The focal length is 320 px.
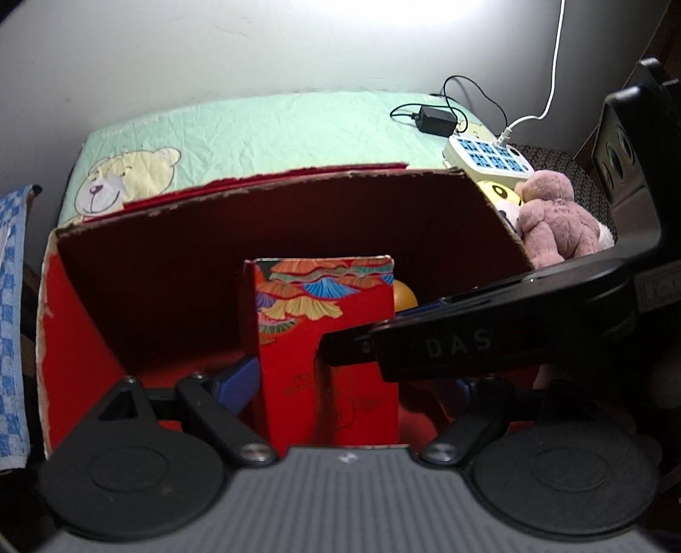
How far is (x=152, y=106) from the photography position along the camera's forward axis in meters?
0.387

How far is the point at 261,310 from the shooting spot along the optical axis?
0.159 metres

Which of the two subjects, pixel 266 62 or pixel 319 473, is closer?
pixel 319 473

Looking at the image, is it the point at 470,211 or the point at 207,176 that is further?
the point at 207,176

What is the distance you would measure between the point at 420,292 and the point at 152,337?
0.256 m

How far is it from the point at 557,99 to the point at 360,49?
771mm

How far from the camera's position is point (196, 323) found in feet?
0.802

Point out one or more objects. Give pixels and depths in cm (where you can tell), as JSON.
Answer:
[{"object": "charger", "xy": [436, 119], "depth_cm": 48.7}, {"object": "gift box", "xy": [294, 361], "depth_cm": 16.4}, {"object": "carton", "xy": [64, 298]}, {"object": "green bear-print sheet", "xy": [256, 132], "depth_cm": 40.9}, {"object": "power strip", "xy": [485, 158], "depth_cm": 44.7}]

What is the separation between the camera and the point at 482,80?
0.619 metres

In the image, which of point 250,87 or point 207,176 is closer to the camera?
point 207,176

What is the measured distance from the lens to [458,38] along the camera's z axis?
496 mm

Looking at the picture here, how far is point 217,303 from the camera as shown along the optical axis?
24.7 cm

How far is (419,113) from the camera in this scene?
0.491 m

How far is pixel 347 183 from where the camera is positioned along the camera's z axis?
19.6cm

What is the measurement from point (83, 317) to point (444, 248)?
28.8 cm

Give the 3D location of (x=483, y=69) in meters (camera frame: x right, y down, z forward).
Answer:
(0.325, -0.520, 0.591)

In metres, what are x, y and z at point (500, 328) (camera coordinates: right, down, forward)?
(0.042, 0.012, 0.080)

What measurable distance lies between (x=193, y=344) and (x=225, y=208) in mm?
127
